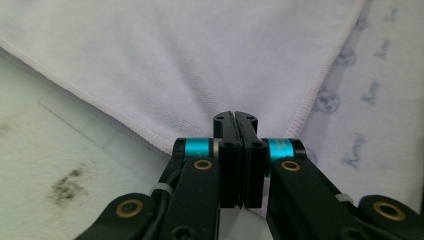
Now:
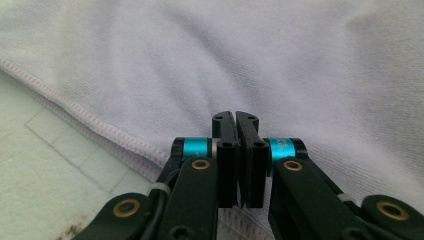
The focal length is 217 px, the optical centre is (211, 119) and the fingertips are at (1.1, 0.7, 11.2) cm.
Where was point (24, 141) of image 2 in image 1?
[37, 113]
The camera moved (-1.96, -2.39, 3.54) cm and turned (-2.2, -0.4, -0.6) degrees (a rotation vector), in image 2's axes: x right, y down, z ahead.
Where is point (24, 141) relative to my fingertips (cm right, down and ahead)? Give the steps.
In image 1: (37, 113)
Lens distortion: small
Without the rotation = (37, 113) rotated by (2.2, 0.4, 0.6) degrees = (39, 103)
Disparity in y = 103 - 141 = -38 px
Pixels from centre = 103 - 119 = -16 px
Depth = (focal length * move down - pixels from centre * move ahead) / disparity = (217 * (-2.39) - (-16) * 3.54) / (-38) = (-518.63 - (-56.64)) / (-38) = -461.99 / (-38) = 12.2 cm
Right of the camera = (x - centre x) * depth / focal length = (24 - 211) * 12.2 / 217 = -10.5 cm
Down from the camera = (y - centre y) * depth / focal length = (141 - 119) * 12.2 / 217 = 1.2 cm
From the fingertips = (right, down, depth) - fingertips = (-10.5, 1.2, 12.2) - (1.1, 0.7, 11.2) = (-11.6, 0.5, 1.0) cm
If I closed now, would that point be between the fingertips? no
